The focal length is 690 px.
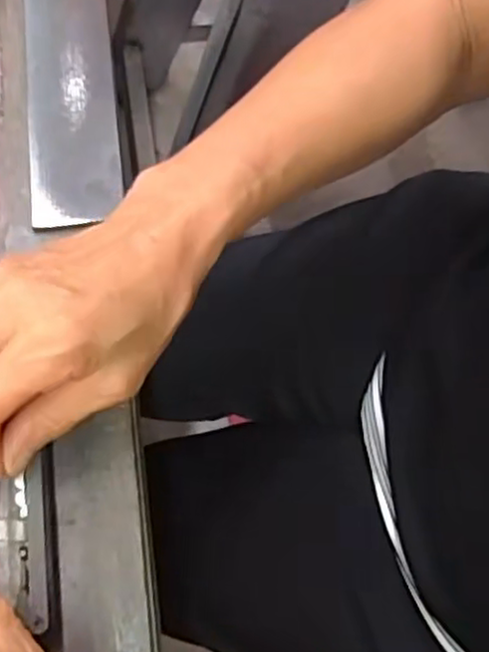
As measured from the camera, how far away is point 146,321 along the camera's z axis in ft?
0.877

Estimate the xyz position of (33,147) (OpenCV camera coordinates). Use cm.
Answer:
(-11.8, -9.9, 36.6)

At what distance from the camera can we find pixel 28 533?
29.0 cm

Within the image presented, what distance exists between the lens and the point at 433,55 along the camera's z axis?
0.328 meters

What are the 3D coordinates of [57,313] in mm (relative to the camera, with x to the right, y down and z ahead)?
(-68, -5, 244)

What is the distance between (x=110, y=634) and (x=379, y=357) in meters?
0.250

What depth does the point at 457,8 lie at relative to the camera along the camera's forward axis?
0.326 m

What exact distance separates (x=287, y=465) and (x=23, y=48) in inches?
13.38

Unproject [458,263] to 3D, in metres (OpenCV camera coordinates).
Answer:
(0.134, -0.042, 0.457)

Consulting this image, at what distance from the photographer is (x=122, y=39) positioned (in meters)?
1.045

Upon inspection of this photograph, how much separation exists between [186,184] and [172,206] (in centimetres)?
1.4

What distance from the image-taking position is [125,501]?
0.325 meters

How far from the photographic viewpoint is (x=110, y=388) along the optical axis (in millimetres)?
272

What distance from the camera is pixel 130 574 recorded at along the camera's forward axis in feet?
1.042

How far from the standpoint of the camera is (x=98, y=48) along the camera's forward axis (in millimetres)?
381
